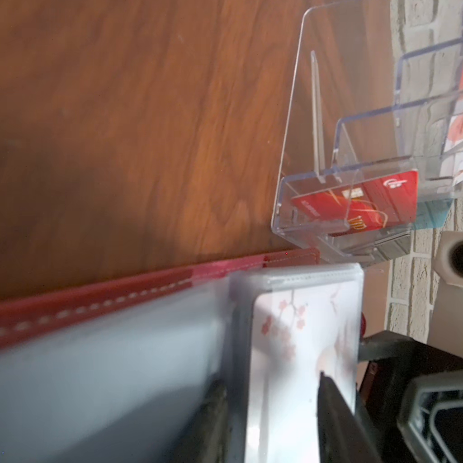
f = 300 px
How far would my fingertips travel in a straight line to get to the red card at pixel (377,204)? 9.6 centimeters
